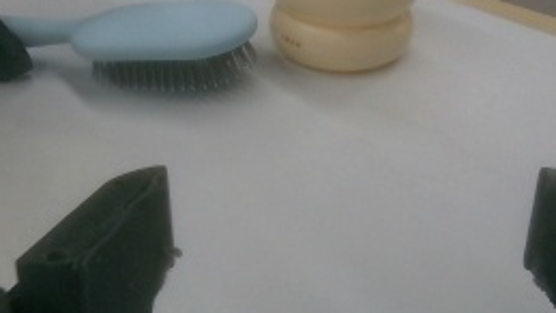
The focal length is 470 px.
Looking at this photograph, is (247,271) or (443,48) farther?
(443,48)

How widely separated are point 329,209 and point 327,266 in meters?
0.034

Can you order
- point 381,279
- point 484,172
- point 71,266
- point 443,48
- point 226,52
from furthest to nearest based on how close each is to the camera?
point 443,48
point 226,52
point 484,172
point 381,279
point 71,266

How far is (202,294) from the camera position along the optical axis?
0.186 m

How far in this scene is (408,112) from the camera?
283 millimetres

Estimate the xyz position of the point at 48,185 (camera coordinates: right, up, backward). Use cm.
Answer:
(-11.3, -1.4, -23.7)

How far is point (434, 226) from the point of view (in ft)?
0.693

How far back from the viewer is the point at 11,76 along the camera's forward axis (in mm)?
307

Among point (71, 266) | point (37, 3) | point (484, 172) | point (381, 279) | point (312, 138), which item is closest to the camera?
point (71, 266)

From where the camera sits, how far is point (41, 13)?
396 mm

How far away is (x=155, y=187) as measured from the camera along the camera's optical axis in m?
0.086

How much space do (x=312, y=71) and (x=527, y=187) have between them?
0.156 metres

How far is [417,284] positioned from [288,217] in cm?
6.5

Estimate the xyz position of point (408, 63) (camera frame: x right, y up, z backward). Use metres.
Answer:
(0.094, 0.067, -0.330)

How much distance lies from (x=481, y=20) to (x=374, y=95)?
0.163 m

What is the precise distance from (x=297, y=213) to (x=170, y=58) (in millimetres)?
129

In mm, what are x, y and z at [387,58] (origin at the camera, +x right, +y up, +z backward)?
(75, 67, -315)

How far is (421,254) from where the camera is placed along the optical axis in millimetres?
199

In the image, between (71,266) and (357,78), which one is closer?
(71,266)

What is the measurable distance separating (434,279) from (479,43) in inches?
9.24

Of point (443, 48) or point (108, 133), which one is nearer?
point (108, 133)

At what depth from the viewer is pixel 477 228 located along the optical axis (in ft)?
0.689

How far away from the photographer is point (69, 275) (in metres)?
0.063
